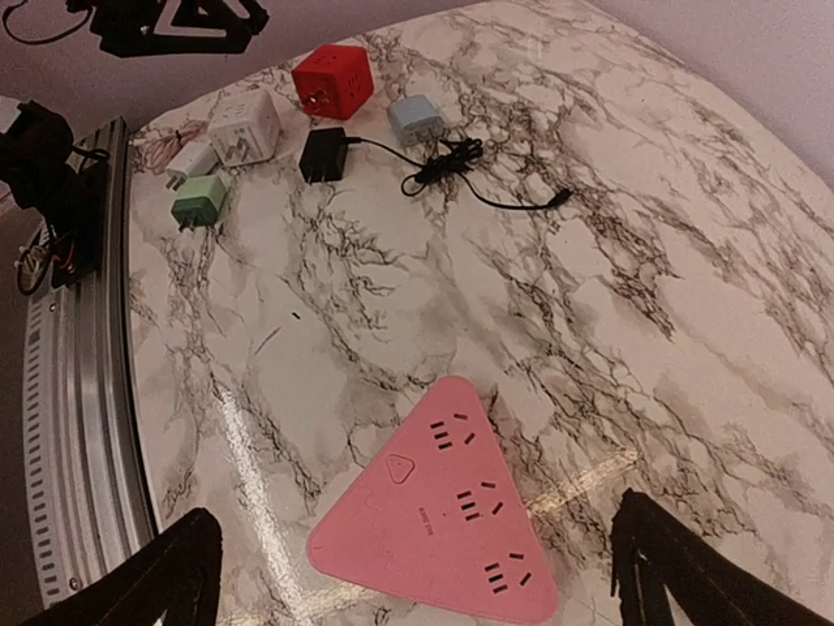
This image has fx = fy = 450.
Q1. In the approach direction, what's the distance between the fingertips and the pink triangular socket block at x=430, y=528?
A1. It's 8.0 centimetres.

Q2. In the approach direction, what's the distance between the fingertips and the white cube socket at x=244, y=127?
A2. It's 36.2 centimetres.

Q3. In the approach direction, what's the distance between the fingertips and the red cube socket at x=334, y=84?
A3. It's 39.9 centimetres.

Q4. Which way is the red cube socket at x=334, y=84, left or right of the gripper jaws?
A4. Should be left.

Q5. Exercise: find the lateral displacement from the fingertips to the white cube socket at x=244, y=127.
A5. Roughly 15.3 centimetres left.

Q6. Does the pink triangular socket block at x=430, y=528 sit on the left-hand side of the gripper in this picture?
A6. No.

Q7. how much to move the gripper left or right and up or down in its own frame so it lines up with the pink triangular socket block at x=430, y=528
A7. Move the gripper 1.2 centimetres right and 10.5 centimetres down.

